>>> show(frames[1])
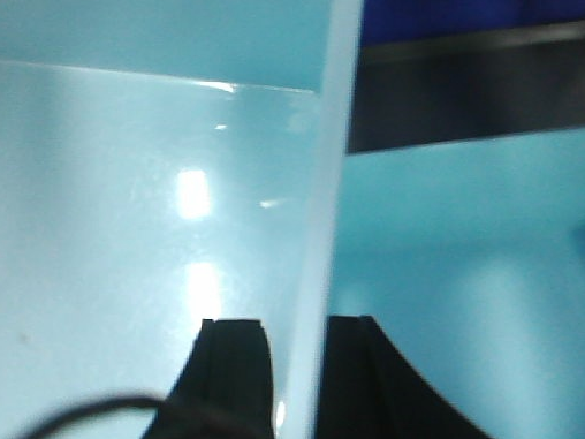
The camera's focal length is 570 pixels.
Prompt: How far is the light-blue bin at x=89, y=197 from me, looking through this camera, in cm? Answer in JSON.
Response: {"answer_cm": 20.0}

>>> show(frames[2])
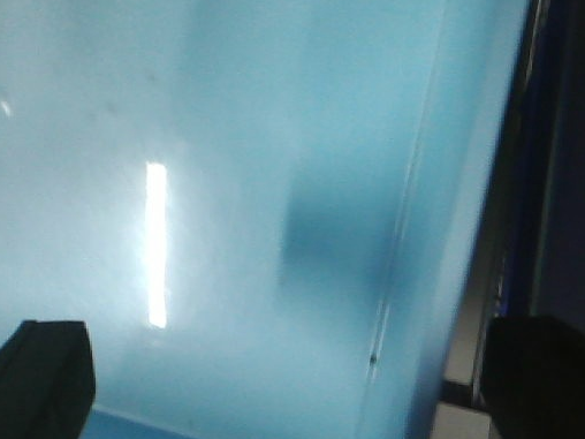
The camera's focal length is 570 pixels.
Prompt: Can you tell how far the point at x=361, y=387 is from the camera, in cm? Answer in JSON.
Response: {"answer_cm": 19.9}

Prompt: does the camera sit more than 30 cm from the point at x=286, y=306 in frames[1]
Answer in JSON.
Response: {"answer": false}

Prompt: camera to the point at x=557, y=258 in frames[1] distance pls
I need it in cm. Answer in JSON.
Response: {"answer_cm": 35.1}

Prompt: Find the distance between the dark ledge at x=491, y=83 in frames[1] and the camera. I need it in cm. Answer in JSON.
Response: {"answer_cm": 46.7}

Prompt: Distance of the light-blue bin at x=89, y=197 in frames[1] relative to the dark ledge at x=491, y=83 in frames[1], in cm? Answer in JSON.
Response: {"answer_cm": 37.0}

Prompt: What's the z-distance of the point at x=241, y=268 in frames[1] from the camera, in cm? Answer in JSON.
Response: {"answer_cm": 18.7}

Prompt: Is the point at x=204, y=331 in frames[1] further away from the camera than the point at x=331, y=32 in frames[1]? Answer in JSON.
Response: {"answer": false}

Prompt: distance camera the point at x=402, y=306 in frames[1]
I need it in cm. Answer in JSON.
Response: {"answer_cm": 34.3}

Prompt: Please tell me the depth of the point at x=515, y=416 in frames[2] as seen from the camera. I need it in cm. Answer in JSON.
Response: {"answer_cm": 10.0}

